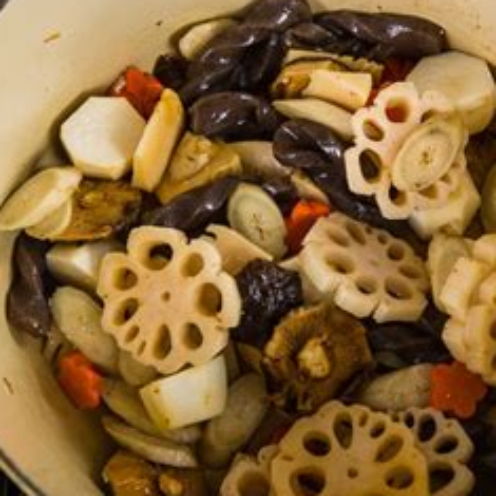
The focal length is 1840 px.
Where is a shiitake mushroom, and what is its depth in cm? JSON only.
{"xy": [313, 357], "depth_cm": 68.7}
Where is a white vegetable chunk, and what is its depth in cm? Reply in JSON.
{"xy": [159, 142], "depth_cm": 72.3}
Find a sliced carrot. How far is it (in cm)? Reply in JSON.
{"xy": [79, 380], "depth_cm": 70.6}
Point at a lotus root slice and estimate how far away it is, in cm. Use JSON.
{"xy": [351, 475], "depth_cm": 66.7}
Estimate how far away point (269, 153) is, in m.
0.730
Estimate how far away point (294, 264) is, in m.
0.702
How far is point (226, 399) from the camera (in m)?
0.699
